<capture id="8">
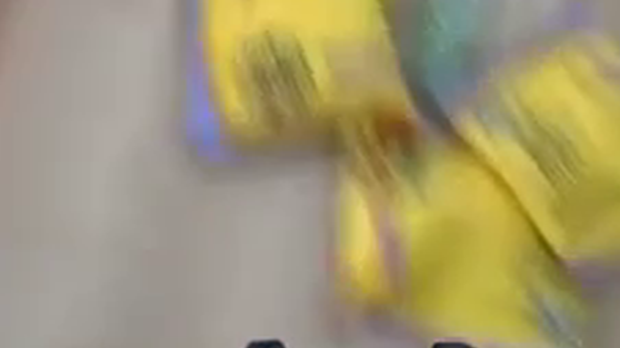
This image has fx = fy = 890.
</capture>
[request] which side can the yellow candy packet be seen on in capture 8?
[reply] Right.
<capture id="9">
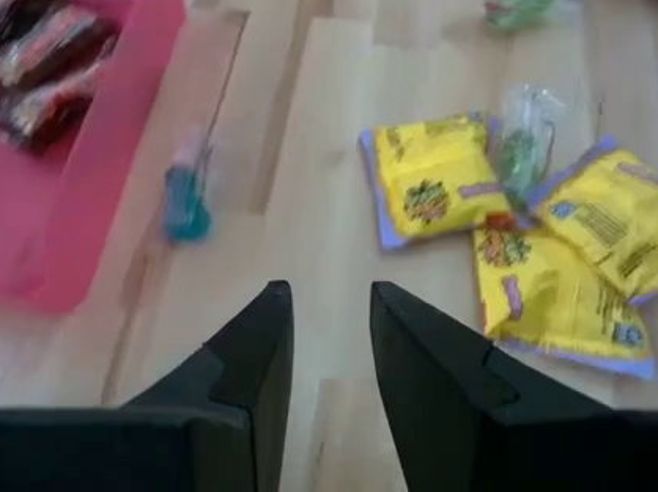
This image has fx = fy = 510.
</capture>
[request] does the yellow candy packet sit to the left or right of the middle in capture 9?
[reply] Right.
